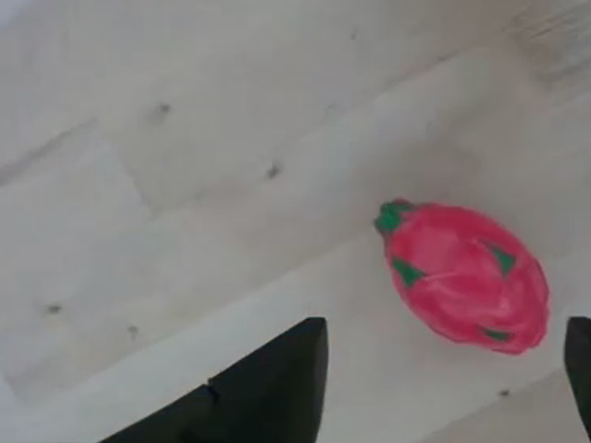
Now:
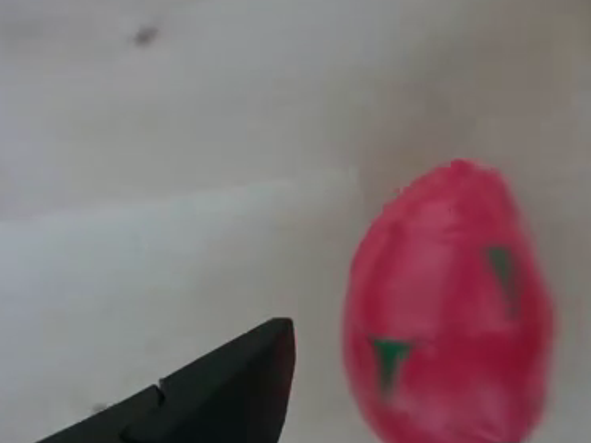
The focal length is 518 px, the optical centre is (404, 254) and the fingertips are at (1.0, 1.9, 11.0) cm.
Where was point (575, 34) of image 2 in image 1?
[519, 83]
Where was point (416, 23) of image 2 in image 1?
[426, 110]
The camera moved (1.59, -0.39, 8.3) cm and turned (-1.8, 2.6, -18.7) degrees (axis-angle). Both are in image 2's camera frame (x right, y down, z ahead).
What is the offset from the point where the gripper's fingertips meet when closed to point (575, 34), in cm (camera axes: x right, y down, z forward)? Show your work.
Match in image 1: (519, 83)
Lens distortion: small
With the camera's turn undone = (519, 83) rotated by (1.8, -2.6, 18.7) degrees = (547, 109)
Disparity in y = 109 − 34 = 75 px
Pixels from centre = 109 − 254 = -145 px
Depth = (focal length × move down − pixels from centre × move ahead) ÷ disparity = (518 × (-0.39) − (-145) × 8.3) ÷ 75 = (-202.02 − (-1203.5)) ÷ 75 = 1001.48 ÷ 75 = 13.4 cm
Right of the camera = (x − centre x) × depth ÷ focal length = (575 − 404) × 13.4 ÷ 518 = 4.4 cm
Down from the camera = (y − centre y) × depth ÷ focal length = (34 − 254) × 13.4 ÷ 518 = -5.7 cm
From the fingertips = (right, down, depth) − fingertips = (4.4, -5.7, 13.4) − (1.0, 1.9, 11.0) = (3.4, -7.6, 2.4) cm
Would closing now pinch that exact spot? no
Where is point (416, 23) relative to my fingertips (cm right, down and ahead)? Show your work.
Match in image 1: (426, 110)
Lens distortion: small
With the camera's turn undone = (426, 110) rotated by (1.8, -2.6, 18.7) degrees = (451, 104)
Disparity in y = 104 − 23 = 81 px
Pixels from centre = 104 − 254 = -150 px
Depth = (focal length × move down − pixels from centre × move ahead) ÷ disparity = (518 × (-0.39) − (-150) × 8.3) ÷ 81 = (-202.02 − (-1245)) ÷ 81 = 1042.98 ÷ 81 = 12.9 cm
Right of the camera = (x − centre x) × depth ÷ focal length = (416 − 404) × 12.9 ÷ 518 = 0.3 cm
Down from the camera = (y − centre y) × depth ÷ focal length = (23 − 254) × 12.9 ÷ 518 = -5.8 cm
From the fingertips = (right, down, depth) − fingertips = (0.3, -5.8, 12.9) − (1.0, 1.9, 11.0) = (-0.7, -7.7, 1.9) cm
Would closing now pinch that exact spot? no
